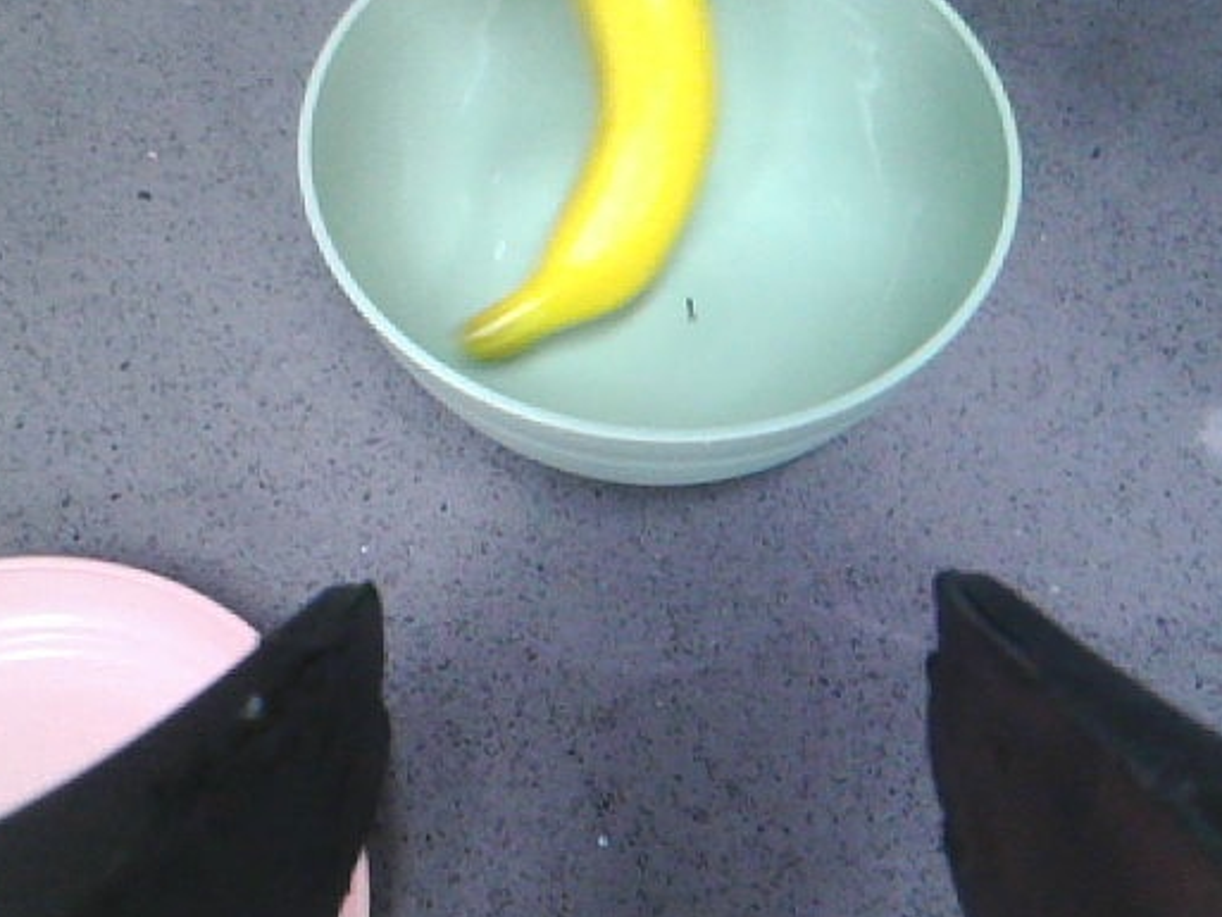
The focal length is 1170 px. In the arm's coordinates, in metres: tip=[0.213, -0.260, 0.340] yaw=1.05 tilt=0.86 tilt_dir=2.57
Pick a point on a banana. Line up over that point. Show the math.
Banana: at (632, 98)
Spot straight below the gripper: (574, 914)
Offset right in the image ~ 0.003 m
Offset up in the image ~ 0.214 m
Image right, in the arm's axes = (cos(yaw), sin(yaw)) = (cos(1.05), sin(1.05)) = (0.498, 0.867)
Image up, in the arm's axes = (-sin(yaw), cos(yaw)) = (-0.867, 0.498)
Move = offset right * image right + offset up * image up = 0.003 * (0.498, 0.867) + 0.214 * (-0.867, 0.498) = (-0.184, 0.109) m
Target = tip + move = (0.213, -0.260) + (-0.184, 0.109) = (0.029, -0.151) m
Distance to move = sqrt((-0.184)**2 + 0.109**2) = 0.214 m
Lined up to begin with (within 0.02 m)? 0.214 >= 0.02, so no
